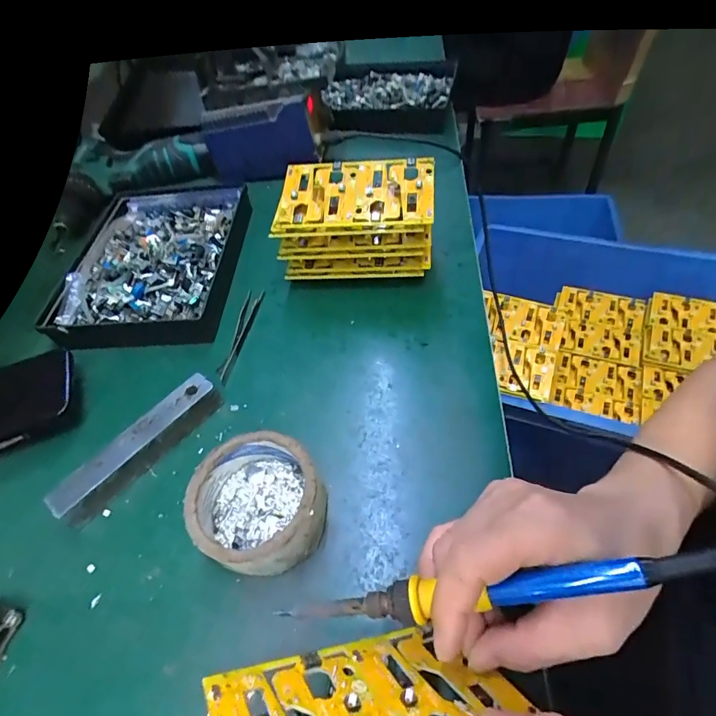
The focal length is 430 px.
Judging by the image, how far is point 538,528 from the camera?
202mm

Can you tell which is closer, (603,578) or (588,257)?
(603,578)

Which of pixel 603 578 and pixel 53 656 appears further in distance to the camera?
pixel 53 656

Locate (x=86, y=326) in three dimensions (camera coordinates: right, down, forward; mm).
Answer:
(-262, -31, 415)

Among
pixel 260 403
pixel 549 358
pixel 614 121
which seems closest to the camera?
pixel 260 403

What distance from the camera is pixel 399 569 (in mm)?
281

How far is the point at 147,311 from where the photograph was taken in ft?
1.423

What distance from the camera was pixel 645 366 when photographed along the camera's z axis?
0.700m

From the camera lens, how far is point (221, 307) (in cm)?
43.7

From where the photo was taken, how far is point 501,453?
0.319 meters

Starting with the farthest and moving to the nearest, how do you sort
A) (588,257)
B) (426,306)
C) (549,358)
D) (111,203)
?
(588,257) > (549,358) > (111,203) > (426,306)

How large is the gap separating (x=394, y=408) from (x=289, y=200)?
0.712 ft

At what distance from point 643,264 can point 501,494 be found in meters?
0.817

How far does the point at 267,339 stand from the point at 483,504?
10.35 inches

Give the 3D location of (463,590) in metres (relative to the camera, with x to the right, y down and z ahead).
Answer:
(0.047, 0.104, 0.193)

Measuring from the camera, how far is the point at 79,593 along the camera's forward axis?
0.954ft

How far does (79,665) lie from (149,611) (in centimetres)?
4.5

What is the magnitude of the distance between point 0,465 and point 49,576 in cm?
11.9

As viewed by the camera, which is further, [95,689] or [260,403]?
[260,403]

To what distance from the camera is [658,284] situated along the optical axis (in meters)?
0.876

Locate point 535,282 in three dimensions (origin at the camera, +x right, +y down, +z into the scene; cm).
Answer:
(35.5, -15.1, 86.3)

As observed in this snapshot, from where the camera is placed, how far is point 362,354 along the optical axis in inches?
15.42

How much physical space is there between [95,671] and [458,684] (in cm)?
21.6
